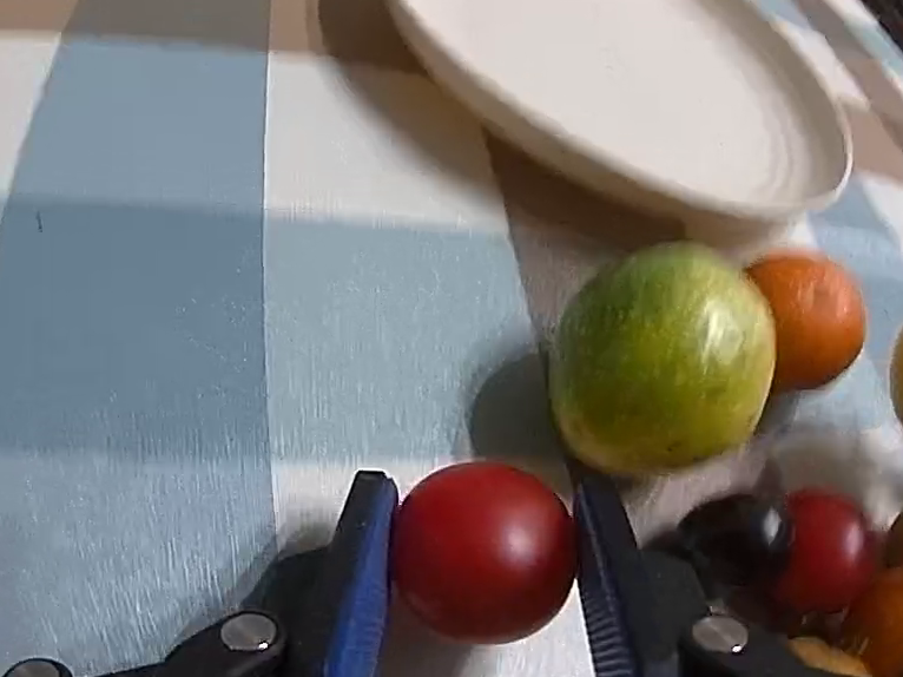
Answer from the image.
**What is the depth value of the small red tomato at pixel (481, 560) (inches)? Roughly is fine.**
4in

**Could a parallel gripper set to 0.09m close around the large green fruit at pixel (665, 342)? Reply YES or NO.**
YES

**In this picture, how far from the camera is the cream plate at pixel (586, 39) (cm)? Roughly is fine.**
27cm

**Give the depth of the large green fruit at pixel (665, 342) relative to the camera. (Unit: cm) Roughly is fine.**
13cm

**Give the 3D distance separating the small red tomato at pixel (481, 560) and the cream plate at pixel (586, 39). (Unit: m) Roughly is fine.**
0.22m

